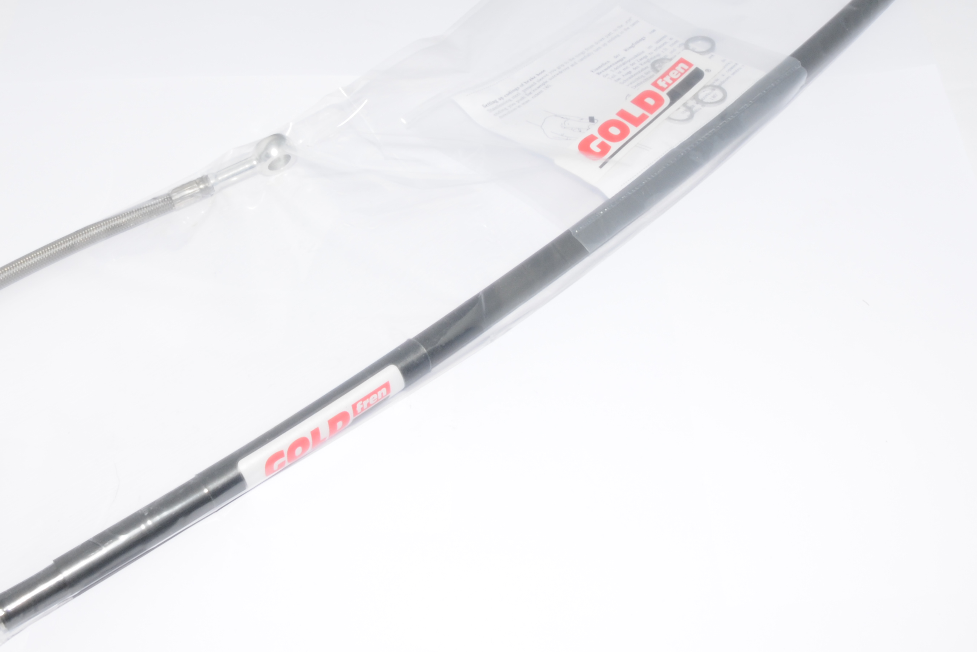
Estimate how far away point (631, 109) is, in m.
0.52
